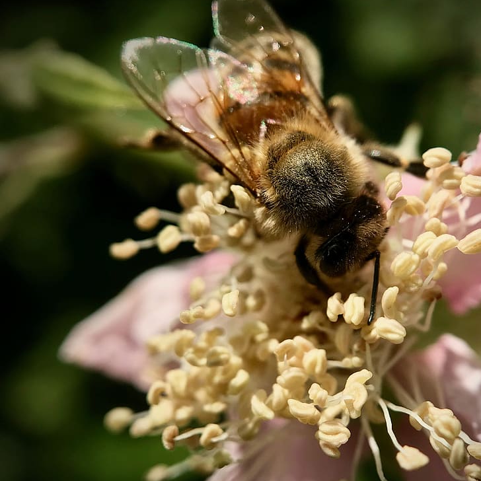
Sanity check: how long is the honey bee at pixel x=269, y=132 really (millimetres)?
-> 12 mm
Would you mind estimating how wide the honey bee at pixel x=269, y=132 is (millimetres)?
-> 5 mm
